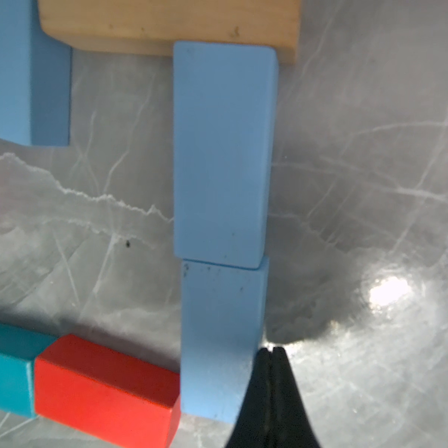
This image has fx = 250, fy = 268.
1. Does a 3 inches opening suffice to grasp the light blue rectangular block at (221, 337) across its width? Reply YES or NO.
YES
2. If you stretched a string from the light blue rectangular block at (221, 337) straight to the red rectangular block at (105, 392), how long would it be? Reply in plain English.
The light blue rectangular block at (221, 337) and the red rectangular block at (105, 392) are 2.2 inches apart.
